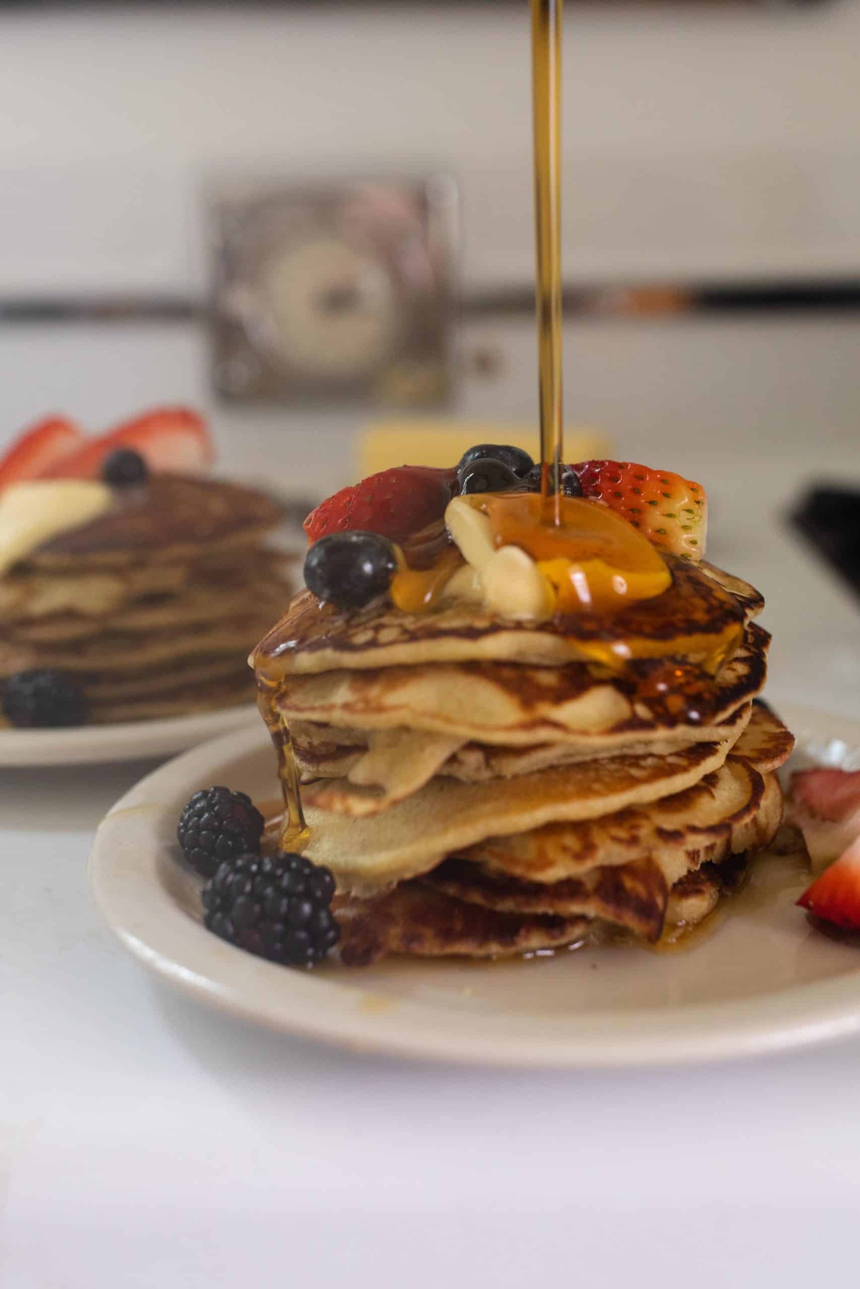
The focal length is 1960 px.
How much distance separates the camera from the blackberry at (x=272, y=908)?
Approximately 34.7 cm

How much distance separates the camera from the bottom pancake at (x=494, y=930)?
Approximately 35.6 cm

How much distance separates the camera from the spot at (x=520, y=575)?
Approximately 35.6 cm

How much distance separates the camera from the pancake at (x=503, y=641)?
Approximately 35.2 cm

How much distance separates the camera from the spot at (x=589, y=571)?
Approximately 35.7 cm

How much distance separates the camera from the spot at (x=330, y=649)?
Approximately 36.1 cm

